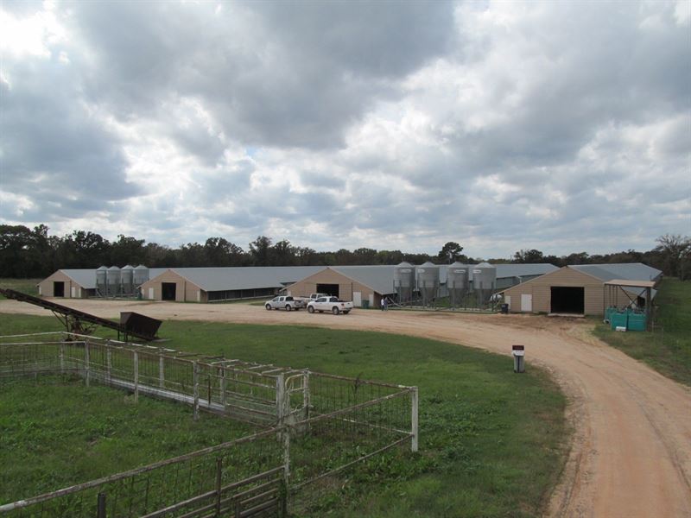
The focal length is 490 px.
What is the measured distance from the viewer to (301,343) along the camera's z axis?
2356 cm

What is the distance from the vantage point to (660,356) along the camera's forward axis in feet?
65.6

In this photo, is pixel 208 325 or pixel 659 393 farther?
pixel 208 325

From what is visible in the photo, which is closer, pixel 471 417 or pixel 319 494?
pixel 319 494

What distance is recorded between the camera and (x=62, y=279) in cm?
7044

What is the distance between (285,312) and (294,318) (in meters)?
5.39

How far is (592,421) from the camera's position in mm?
11164

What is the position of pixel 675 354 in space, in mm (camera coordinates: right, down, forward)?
(13686, 3964, 20297)

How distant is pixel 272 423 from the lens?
10.3 metres

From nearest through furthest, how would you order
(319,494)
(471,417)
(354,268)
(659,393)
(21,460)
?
(319,494) < (21,460) < (471,417) < (659,393) < (354,268)

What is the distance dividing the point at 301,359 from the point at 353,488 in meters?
11.6

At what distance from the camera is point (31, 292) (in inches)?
2963

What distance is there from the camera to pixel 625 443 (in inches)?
380

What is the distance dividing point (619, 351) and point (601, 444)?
13982mm

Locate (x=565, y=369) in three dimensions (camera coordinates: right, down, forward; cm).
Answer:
(788, 398, 1752)

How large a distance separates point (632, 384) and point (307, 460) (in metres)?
11.6

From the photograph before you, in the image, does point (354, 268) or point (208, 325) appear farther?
point (354, 268)

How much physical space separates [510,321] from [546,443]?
2636 centimetres

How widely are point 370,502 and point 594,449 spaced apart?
505cm

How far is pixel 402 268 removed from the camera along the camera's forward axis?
51.8 meters

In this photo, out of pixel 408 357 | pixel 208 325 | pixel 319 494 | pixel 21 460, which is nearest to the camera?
pixel 319 494

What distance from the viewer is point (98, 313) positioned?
43.9m

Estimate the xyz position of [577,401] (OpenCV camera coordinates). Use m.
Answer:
(6.23, 3.82, 13.13)
